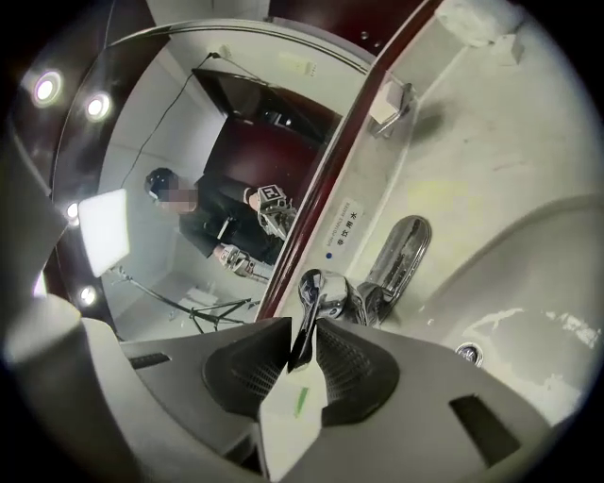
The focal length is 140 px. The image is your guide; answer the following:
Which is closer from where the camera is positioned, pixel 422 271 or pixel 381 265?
pixel 422 271

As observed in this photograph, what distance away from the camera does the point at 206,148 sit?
1.37 m

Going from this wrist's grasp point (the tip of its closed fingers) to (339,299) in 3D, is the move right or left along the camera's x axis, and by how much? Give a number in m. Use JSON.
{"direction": "right", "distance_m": 0.043}

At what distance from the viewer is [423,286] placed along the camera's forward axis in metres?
0.13

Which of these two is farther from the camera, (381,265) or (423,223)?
(381,265)

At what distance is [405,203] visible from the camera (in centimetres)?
19.4

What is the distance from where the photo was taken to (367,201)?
0.773 feet

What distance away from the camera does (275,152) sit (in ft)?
4.06

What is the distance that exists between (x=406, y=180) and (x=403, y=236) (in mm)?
108

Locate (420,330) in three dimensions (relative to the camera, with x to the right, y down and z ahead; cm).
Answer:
(12.3, 9.1, 11.1)

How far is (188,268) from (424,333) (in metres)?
2.18

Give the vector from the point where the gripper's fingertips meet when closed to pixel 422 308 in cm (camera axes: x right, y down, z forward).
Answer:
(13.6, 1.6, 1.4)

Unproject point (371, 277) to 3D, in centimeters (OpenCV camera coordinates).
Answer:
(10.5, 5.2, 20.5)

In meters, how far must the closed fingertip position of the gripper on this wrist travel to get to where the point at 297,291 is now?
0.16

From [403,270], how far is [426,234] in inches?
2.13

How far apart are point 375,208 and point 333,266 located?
132mm

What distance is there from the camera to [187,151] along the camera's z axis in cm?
113.0

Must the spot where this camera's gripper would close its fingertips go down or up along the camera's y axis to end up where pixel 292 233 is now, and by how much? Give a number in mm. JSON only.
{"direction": "up", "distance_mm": 71}

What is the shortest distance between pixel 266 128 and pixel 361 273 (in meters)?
1.59

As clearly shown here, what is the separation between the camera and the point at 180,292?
127.7 cm

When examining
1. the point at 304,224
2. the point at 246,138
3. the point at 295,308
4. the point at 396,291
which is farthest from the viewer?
the point at 246,138

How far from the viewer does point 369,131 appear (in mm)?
195

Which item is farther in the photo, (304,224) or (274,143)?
(274,143)

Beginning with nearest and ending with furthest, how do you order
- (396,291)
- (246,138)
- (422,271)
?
(422,271)
(396,291)
(246,138)

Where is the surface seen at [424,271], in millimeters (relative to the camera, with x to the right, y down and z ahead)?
(140, 31, 135)

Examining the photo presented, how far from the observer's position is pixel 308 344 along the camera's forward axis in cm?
9.3

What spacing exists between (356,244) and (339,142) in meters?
0.18
